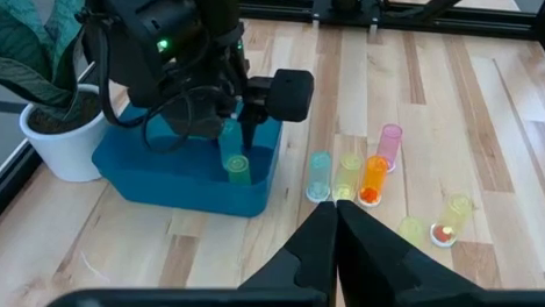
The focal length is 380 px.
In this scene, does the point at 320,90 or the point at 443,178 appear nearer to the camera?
the point at 443,178

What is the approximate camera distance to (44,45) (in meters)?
0.385

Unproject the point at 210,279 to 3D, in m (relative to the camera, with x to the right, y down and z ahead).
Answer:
(-0.059, 0.122, 0.369)

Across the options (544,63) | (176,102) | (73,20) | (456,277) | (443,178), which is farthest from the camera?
(544,63)

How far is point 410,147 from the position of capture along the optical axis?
0.480m

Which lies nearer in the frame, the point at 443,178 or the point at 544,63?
the point at 443,178

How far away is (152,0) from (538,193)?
45.6cm

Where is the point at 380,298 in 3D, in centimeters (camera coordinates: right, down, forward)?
(1.9, 2.5, 6.4)

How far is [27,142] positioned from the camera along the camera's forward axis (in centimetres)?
48.2

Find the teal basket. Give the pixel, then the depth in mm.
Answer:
(181,183), 385 mm

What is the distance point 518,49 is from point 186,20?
0.619 metres

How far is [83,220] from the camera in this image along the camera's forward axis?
422 mm

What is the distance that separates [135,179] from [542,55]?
68.5 centimetres

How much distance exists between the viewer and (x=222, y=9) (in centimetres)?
30.9

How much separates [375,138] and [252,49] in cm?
28.2

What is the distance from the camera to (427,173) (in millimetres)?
449

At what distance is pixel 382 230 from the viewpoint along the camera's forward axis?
8.1cm

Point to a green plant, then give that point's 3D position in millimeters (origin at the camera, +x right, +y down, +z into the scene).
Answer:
[58, 138], at (-224, -15, 415)

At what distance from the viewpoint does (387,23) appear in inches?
26.96
